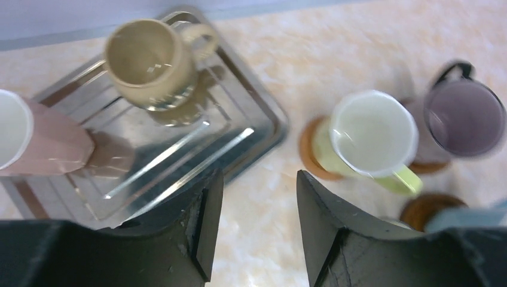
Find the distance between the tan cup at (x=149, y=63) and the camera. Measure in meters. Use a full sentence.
By my estimate, the tan cup at (x=149, y=63) is 0.35 meters from the camera.
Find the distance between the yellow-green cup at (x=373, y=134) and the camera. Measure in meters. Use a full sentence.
By my estimate, the yellow-green cup at (x=373, y=134) is 0.27 meters from the camera.
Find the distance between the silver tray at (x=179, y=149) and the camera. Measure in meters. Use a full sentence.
By my estimate, the silver tray at (x=179, y=149) is 0.35 meters from the camera.
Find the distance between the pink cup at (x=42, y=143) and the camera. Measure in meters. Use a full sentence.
By my estimate, the pink cup at (x=42, y=143) is 0.25 meters from the camera.
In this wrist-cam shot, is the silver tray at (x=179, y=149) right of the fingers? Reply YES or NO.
NO
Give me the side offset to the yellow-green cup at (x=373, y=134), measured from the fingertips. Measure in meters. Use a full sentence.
The TCP must translate sideways to align with the yellow-green cup at (x=373, y=134), by 0.12 meters right.
